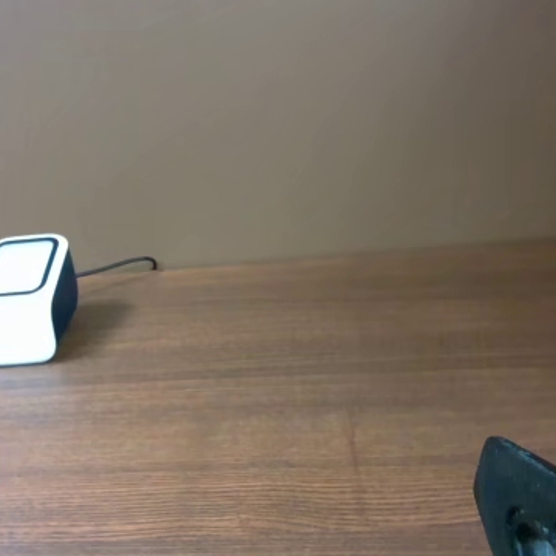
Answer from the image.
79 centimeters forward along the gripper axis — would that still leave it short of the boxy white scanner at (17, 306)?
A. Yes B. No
B.

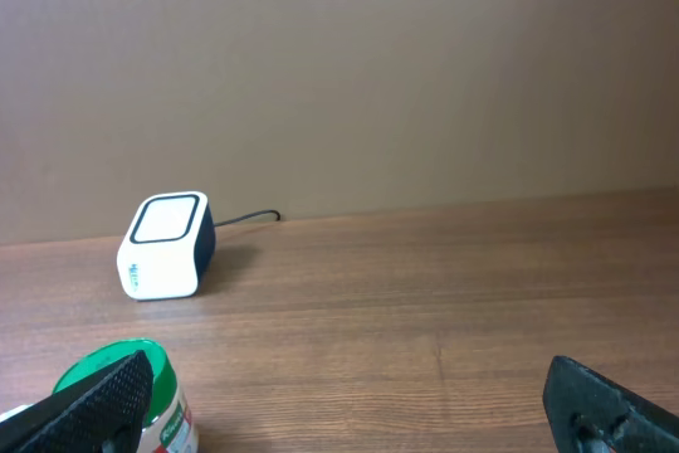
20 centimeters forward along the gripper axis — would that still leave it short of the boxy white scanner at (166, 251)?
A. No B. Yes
B.

